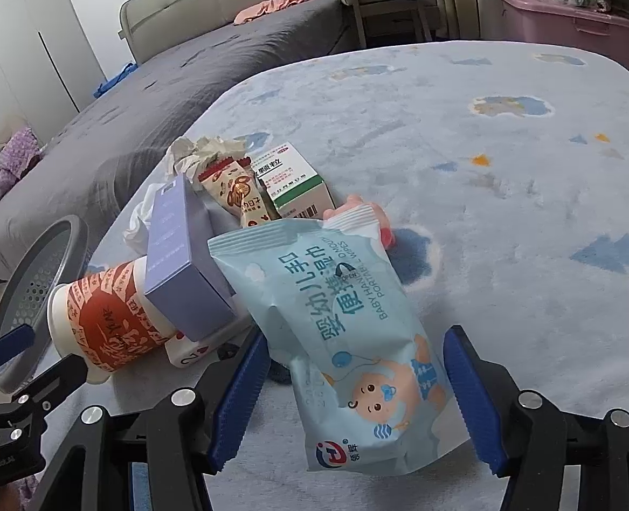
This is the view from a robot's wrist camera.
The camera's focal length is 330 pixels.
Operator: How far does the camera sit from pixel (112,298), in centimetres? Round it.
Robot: Its depth is about 17 centimetres.
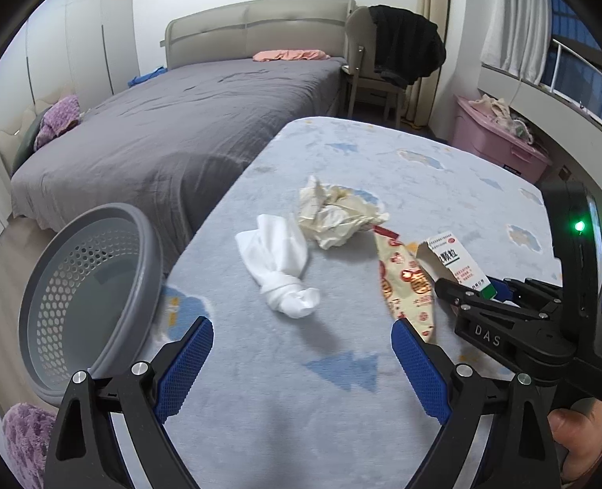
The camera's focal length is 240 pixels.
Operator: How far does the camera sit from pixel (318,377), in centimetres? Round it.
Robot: Its depth is about 15 centimetres.
